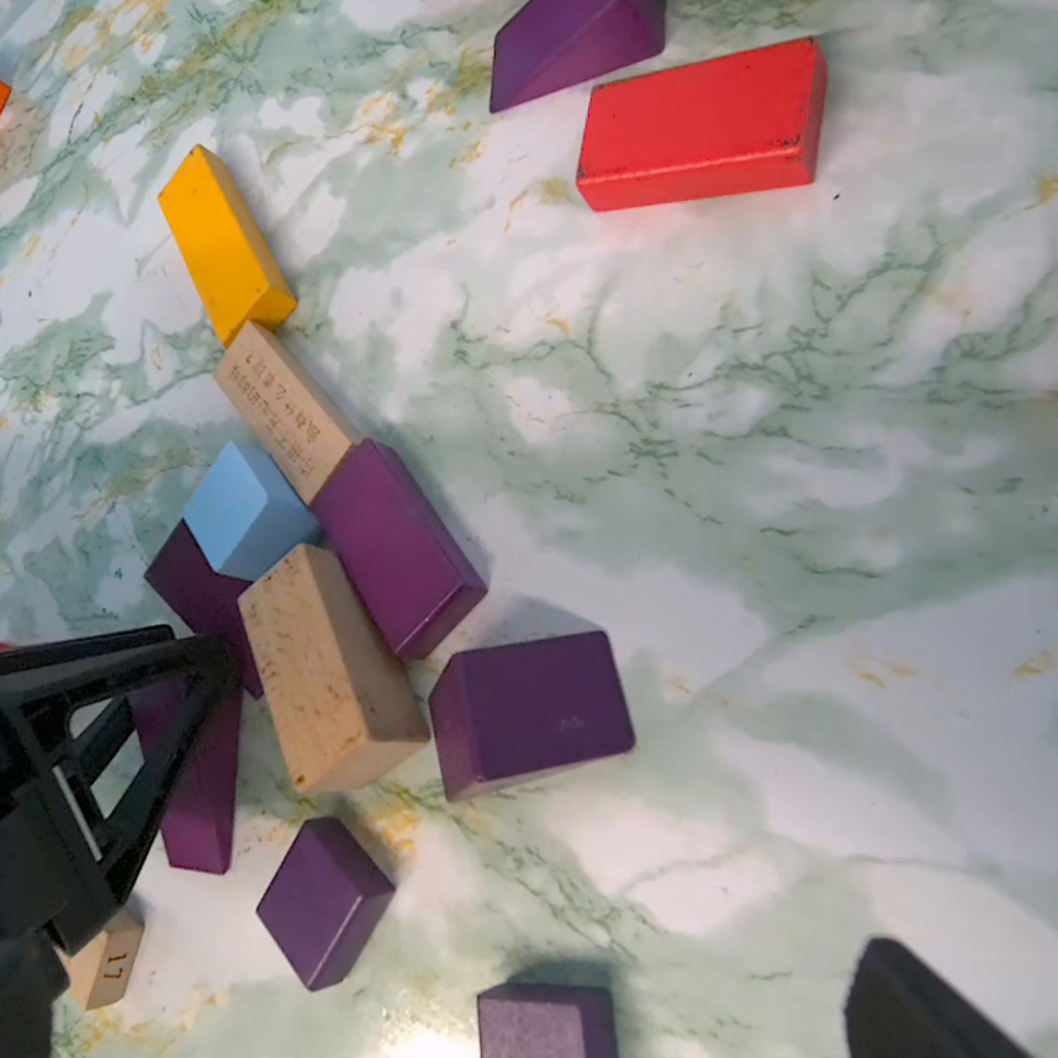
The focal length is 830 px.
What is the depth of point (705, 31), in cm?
23.4
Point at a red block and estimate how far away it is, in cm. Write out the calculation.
Location: (712, 128)
Edge pixels: (583, 142), (822, 109)
Span in the image = √((822 - 583)² + (142 - 109)²) = 241 px
True span ≈ 5.9 cm
Distance from the camera = focal length × true span / span in the image = 830 × 5.9 / 241 = 20.3 cm
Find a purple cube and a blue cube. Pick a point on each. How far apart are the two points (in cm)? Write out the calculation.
Purple cube: pixel (407, 566), depth ≈ 23.4 cm
Blue cube: pixel (243, 514), depth ≈ 25.3 cm
Gap across the image ≈ 5.2 cm
Depth gap = 25.3 - 23.4 = 1.9 cm
Total distance = √(gap across the image² + depth gap²) = √(5.2² + 1.9²) = 5.5 cm
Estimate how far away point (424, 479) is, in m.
0.255
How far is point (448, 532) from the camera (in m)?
0.246
